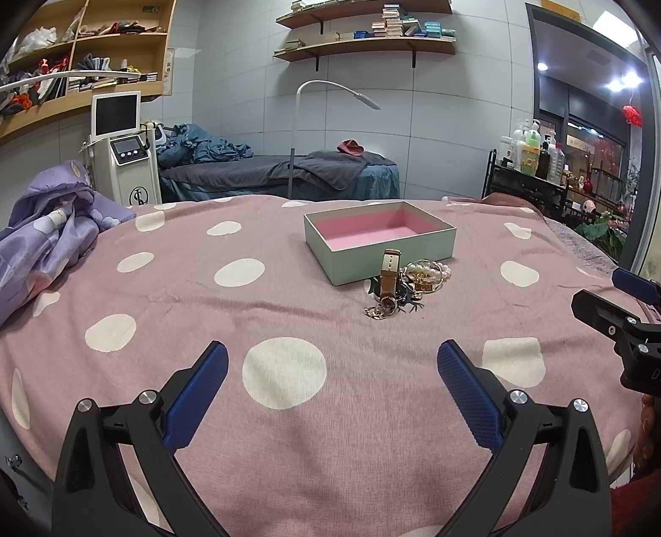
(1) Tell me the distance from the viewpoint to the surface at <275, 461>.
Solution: 13 centimeters
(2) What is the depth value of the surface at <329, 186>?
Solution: 101 centimeters
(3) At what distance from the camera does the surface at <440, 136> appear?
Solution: 128 centimeters
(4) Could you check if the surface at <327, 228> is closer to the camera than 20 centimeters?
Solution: No
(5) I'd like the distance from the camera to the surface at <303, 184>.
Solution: 102 centimeters
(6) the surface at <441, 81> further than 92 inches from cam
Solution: No
